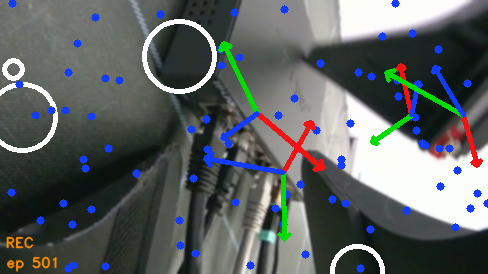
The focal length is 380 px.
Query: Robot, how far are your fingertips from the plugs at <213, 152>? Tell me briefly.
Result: Around 1.0 cm, I'd say.
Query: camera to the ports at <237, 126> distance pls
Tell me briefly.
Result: I'd say 16.5 cm.
